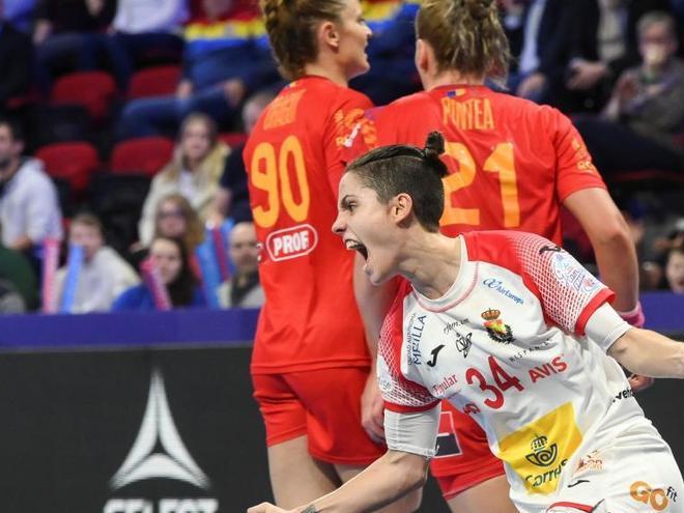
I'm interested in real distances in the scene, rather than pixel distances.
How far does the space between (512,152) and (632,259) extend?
42 cm

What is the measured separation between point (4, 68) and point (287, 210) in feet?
47.1

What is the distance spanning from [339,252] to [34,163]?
11.9 metres

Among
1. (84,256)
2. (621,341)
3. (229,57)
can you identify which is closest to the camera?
(621,341)

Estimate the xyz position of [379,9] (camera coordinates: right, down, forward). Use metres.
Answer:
(0.27, -1.79, 21.37)

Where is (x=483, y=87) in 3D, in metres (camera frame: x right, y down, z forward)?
(0.37, -0.44, 7.70)

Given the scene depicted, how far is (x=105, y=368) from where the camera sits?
11695 mm

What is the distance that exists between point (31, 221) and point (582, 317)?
1321 centimetres

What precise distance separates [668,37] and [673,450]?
6677mm

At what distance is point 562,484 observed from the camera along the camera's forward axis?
622 centimetres

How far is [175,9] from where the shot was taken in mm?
22870

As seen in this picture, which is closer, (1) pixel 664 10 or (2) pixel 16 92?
(1) pixel 664 10

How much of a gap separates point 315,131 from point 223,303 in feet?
20.4

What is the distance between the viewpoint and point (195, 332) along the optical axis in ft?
38.3

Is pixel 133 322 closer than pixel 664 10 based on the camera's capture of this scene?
Yes

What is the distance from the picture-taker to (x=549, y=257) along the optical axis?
6.24 m

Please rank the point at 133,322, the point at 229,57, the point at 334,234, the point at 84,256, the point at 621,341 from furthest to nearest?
1. the point at 229,57
2. the point at 84,256
3. the point at 133,322
4. the point at 334,234
5. the point at 621,341

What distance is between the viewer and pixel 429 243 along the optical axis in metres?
6.35

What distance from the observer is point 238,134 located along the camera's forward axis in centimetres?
1979

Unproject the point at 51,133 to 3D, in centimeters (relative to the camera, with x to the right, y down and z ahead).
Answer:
(-213, -91, 2167)

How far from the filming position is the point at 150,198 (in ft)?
60.0

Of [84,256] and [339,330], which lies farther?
[84,256]

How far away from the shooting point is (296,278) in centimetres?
797
